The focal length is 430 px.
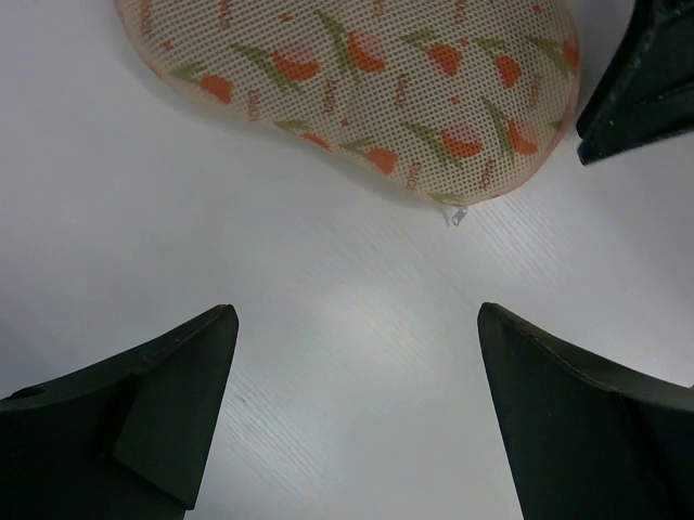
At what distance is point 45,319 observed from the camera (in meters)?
0.316

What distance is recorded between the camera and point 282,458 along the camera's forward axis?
13.36 inches

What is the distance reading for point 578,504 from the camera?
0.083 m

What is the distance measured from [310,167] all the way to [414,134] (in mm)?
83

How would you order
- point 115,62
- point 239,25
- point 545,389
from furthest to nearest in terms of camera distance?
point 115,62
point 239,25
point 545,389

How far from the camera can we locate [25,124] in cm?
30.3

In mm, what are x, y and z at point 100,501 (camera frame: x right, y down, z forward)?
(-46, 45, 76)

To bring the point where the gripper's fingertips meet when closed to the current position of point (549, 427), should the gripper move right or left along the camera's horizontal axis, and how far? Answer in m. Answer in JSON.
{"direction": "right", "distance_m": 0.043}

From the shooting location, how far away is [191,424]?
111 millimetres

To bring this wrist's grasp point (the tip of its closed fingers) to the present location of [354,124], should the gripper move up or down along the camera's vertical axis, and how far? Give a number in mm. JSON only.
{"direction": "up", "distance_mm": 105}

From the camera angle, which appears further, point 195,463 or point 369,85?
point 369,85

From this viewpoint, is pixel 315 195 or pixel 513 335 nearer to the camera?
pixel 513 335

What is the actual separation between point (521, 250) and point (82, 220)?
33.2cm

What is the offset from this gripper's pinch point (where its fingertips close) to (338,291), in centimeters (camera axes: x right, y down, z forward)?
(-1.1, 0.8, 17.8)

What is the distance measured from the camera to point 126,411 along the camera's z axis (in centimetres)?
8.1

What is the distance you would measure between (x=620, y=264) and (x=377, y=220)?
0.659ft

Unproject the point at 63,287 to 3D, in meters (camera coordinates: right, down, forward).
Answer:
(-0.215, 0.024, 0.315)

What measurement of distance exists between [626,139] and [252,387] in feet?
1.006

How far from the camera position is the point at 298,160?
12.44 inches

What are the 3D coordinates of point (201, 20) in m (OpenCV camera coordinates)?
(-0.089, -0.138, 0.249)

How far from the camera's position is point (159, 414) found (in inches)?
3.71

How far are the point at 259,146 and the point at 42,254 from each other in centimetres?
17.9

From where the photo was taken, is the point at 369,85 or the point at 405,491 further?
the point at 405,491

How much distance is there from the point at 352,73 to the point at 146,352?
0.219 metres

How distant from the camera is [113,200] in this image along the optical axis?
311mm

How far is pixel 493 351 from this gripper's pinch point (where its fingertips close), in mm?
48

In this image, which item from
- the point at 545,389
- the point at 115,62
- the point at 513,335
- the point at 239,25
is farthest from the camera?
the point at 115,62
